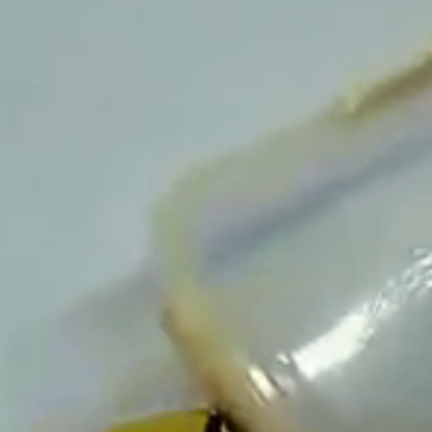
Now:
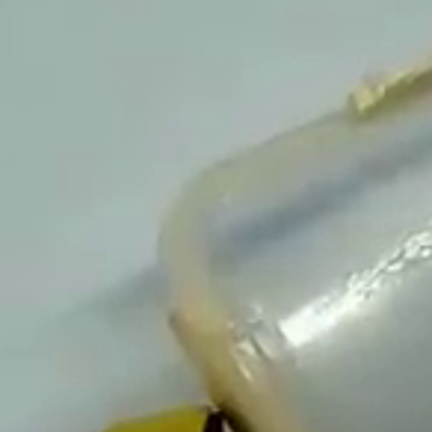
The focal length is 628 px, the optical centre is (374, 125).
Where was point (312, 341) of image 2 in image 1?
moved
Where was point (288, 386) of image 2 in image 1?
moved
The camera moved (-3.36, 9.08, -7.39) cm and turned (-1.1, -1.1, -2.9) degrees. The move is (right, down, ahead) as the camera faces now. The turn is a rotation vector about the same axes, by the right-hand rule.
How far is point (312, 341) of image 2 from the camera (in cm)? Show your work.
In image 1: it moved, so can't triangulate
Depth by eye ≈ 12.1 cm
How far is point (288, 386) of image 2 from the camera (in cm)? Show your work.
In image 1: it moved, so can't triangulate
Depth by eye ≈ 11.5 cm
